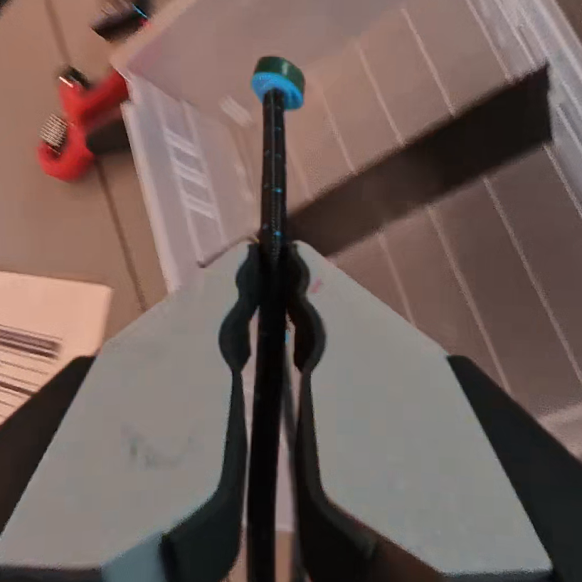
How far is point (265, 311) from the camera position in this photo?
13.1 centimetres

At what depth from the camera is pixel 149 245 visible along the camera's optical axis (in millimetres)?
463

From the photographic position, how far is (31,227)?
550 millimetres

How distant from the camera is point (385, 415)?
0.276ft

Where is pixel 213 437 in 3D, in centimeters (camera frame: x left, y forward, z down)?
(1.1, 8.0, 2.1)

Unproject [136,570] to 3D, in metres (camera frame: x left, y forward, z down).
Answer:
(0.018, 0.064, 0.032)

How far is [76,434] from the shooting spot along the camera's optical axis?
0.260 feet

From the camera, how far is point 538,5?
9.66 inches

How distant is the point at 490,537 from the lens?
0.07 m

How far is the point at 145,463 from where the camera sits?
75 mm

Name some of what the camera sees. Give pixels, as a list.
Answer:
- black braided hdmi cable (270,181)
